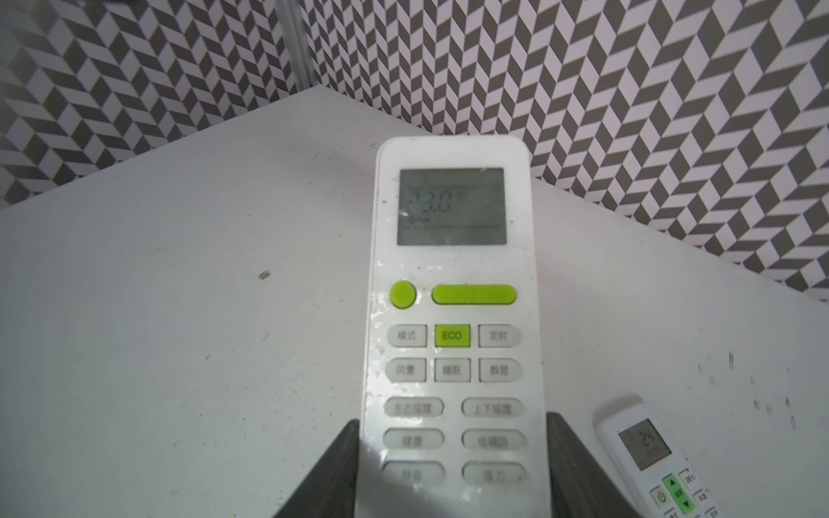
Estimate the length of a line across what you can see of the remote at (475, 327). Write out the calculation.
Physical span ≈ 5.4 cm
Endpoints: (366, 331), (539, 325)
Apparent span = √((539 - 366)² + (331 - 325)²) = 173 px
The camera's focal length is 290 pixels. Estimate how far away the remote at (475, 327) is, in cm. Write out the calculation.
Distance from the camera = focal length × physical span / apparent span = 290 × 5.4 / 173 = 9.1 cm
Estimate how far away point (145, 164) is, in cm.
43.2
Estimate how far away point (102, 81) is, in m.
0.425
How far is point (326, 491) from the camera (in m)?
0.064
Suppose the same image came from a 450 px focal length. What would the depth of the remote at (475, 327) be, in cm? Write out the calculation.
Distance from the camera = focal length × physical span / apparent span = 450 × 5.4 / 173 = 14.0 cm
